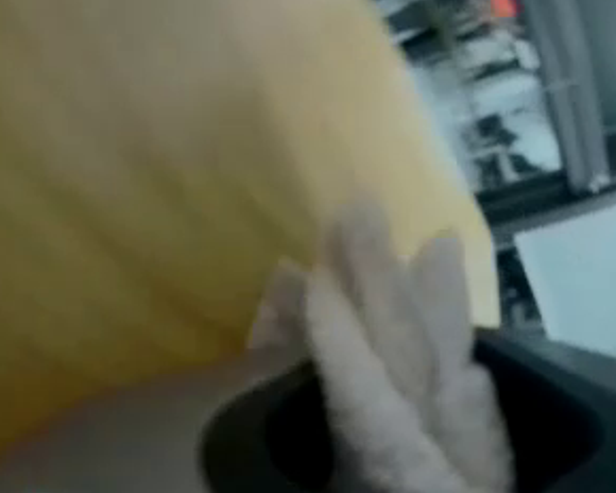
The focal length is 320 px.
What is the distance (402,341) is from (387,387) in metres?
0.013

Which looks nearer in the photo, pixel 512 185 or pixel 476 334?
pixel 476 334

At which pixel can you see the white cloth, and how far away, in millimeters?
(402, 368), 85 millimeters

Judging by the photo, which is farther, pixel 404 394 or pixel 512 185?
pixel 512 185

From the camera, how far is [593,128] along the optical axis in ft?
2.721

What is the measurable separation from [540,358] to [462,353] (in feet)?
0.072

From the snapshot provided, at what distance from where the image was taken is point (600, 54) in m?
0.653

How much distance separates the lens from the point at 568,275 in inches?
44.27

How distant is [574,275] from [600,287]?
0.182m

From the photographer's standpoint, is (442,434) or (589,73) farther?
(589,73)

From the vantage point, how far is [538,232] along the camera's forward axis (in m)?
1.051

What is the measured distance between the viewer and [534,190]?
1001mm

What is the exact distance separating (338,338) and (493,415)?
0.156 ft

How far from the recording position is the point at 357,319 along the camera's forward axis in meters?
0.092

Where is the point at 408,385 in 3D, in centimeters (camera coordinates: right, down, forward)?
(2.5, 3.9, 8.4)

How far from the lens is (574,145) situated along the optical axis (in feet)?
2.438

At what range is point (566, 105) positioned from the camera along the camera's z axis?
677 mm

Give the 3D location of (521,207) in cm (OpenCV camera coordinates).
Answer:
(78.3, -12.0, 100.9)
